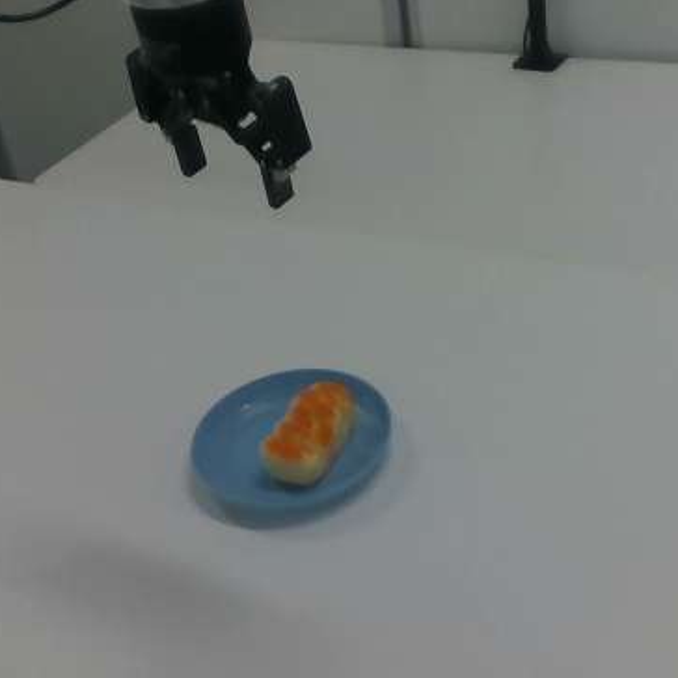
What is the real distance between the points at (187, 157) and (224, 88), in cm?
10.8
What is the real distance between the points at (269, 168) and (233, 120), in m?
0.044
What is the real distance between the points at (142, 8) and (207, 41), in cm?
5.2
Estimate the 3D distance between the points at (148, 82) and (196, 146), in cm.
6.5
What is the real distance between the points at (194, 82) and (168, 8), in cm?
7.2
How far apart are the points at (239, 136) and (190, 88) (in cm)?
5.2
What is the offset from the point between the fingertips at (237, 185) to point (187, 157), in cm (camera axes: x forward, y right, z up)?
1.0, -4.0, 2.3
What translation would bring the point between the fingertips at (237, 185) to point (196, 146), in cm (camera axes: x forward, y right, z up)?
1.4, -3.4, 3.2
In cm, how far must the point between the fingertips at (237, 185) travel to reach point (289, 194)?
5.7
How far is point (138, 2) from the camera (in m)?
0.726
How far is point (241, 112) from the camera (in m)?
0.795
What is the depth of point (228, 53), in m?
0.762
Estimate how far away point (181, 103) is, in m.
0.809
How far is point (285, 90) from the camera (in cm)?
77.2
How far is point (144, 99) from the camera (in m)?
0.849
